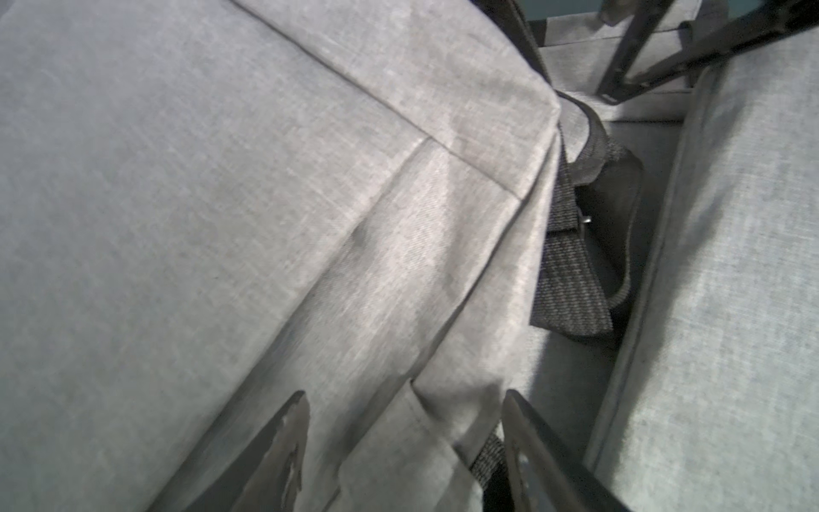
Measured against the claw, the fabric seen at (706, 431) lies right.
